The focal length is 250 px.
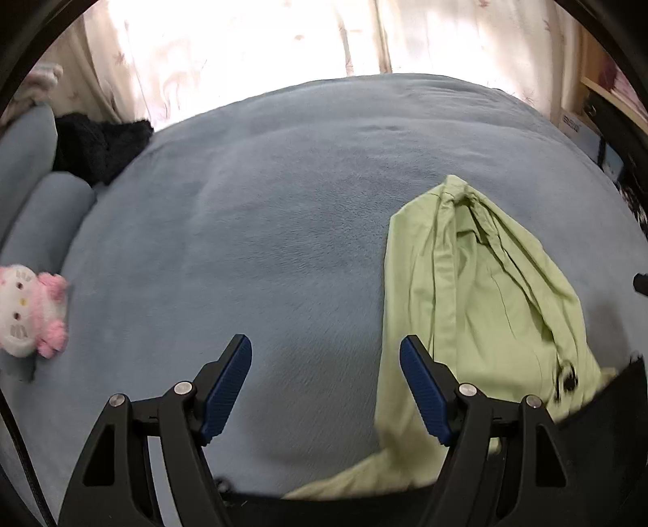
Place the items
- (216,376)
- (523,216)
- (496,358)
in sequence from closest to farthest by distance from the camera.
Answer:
1. (216,376)
2. (496,358)
3. (523,216)

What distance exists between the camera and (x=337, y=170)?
323 millimetres

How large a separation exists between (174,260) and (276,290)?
161 mm

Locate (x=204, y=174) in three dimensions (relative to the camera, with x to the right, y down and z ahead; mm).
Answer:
(-214, -181, 387)

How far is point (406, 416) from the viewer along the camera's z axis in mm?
133

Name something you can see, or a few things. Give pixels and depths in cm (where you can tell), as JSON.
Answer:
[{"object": "black garment", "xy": [599, 426]}, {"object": "blue-grey bed", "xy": [263, 227], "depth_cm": 28.7}, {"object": "crumpled light-green garment", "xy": [478, 292], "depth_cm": 20.6}]

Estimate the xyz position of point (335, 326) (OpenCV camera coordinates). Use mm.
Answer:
(11, 45, 213)

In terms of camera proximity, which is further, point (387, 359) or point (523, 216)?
point (523, 216)

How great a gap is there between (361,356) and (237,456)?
0.140 m

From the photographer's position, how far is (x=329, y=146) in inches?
14.21

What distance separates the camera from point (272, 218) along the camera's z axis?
292 millimetres

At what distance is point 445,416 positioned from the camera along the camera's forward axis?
0.207ft

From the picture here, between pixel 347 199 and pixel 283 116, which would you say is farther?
pixel 283 116

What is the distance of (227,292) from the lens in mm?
248

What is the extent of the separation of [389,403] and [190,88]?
3.374ft

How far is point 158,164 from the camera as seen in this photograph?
46.1 cm

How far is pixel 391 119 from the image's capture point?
39.7 cm

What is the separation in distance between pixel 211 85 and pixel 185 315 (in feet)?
2.782
